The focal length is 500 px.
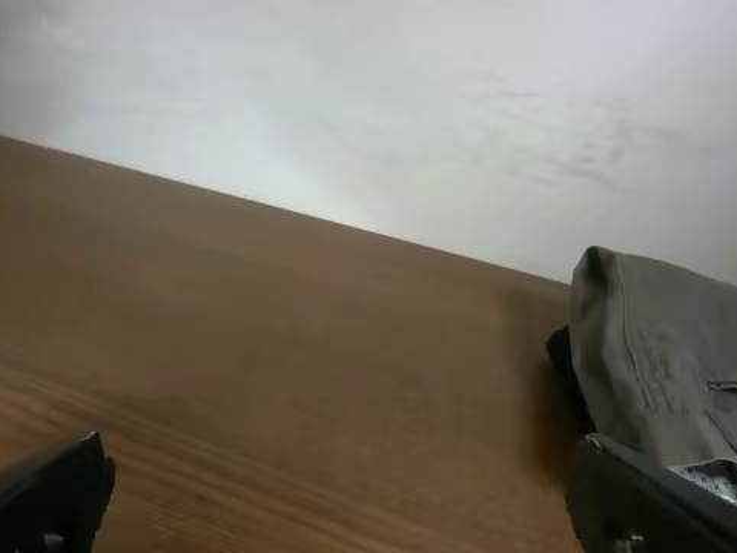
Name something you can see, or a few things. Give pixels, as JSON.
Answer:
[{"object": "shorts", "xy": [711, 369]}]

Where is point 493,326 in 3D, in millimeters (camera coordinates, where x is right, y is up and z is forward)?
(122, -49, 499)

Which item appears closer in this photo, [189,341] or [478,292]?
[189,341]

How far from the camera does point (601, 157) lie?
1.806ft

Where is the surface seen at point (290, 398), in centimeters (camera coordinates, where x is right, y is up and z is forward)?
(-5.6, -8.7, 35.3)

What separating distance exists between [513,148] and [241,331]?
1.181 feet

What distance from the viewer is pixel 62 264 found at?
436 mm

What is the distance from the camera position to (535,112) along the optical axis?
54.2 centimetres

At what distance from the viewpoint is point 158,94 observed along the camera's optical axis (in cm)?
61.1

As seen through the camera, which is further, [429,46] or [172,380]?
[429,46]

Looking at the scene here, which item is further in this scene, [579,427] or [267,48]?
[267,48]

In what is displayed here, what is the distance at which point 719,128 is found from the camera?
1.702ft

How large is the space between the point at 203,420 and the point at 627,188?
496mm

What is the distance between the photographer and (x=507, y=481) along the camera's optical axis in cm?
33.1

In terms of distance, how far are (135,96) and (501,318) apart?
52.3 centimetres

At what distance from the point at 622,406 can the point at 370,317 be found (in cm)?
21.8

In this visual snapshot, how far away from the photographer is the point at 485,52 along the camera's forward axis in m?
0.526

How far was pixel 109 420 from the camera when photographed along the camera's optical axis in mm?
302
